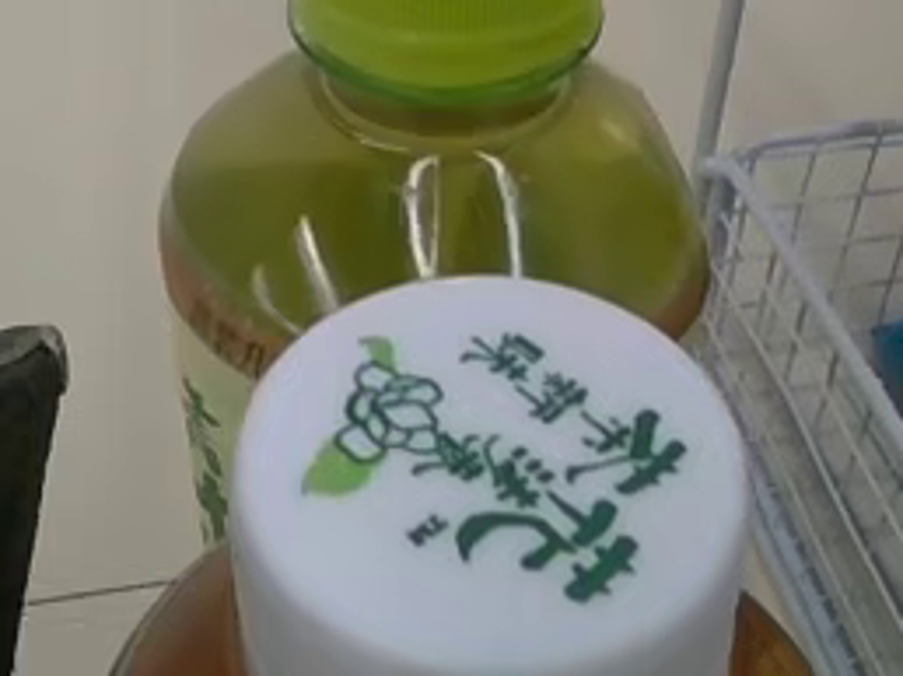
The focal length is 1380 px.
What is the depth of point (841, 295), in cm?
29.5
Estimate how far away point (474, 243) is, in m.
0.133
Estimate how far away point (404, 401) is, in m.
0.077
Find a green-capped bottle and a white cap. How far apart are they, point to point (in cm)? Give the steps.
Green-capped bottle: pixel (439, 131), depth ≈ 13.2 cm
White cap: pixel (484, 474), depth ≈ 7.3 cm
Gap across the image ≈ 2.3 cm
Depth gap = 13.2 - 7.3 = 5.9 cm
Total distance = √(gap across the image² + depth gap²) = √(2.3² + 5.9²) = 6.3 cm
